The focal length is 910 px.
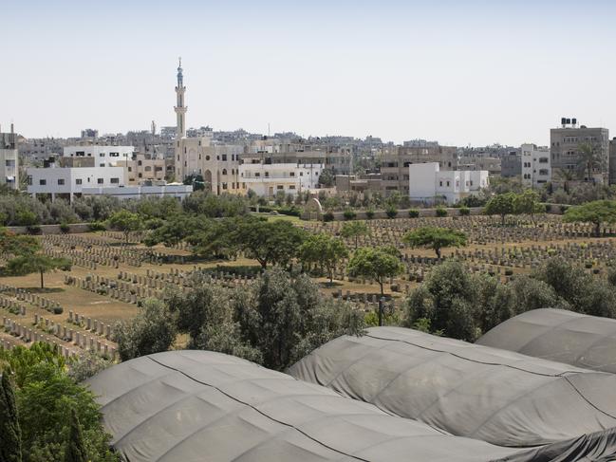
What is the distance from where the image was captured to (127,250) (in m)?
68.6

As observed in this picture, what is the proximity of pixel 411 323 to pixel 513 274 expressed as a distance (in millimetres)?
25299

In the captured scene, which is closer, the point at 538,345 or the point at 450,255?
the point at 538,345

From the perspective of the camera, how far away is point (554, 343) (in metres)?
24.8

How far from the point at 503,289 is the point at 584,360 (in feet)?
19.4

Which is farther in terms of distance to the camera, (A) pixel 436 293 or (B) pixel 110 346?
(B) pixel 110 346

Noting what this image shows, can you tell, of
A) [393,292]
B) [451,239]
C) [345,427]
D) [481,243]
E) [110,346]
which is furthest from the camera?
[481,243]

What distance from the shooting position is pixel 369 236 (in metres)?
76.1

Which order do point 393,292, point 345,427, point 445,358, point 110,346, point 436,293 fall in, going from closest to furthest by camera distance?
point 345,427 → point 445,358 → point 436,293 → point 110,346 → point 393,292

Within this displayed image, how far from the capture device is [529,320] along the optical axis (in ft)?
87.0

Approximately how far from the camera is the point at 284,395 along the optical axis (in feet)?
60.7

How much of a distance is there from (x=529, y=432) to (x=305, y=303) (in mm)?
9360

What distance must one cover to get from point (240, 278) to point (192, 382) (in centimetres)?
3321

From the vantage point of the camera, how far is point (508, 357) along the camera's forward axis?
21.6 meters

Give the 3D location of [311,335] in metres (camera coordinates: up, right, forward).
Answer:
(-2.82, 0.10, 24.67)

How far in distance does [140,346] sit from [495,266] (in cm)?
3580

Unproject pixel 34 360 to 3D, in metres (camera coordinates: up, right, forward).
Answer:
(-3.47, -7.30, 24.42)

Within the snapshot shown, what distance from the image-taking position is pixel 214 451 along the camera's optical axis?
1628cm

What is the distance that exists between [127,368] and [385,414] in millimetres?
6271

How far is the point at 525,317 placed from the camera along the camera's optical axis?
26812mm

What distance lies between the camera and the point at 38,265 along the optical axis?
5069cm

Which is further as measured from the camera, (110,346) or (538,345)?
(110,346)

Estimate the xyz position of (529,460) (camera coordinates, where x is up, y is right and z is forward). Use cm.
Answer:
(-398, 383, 1584)
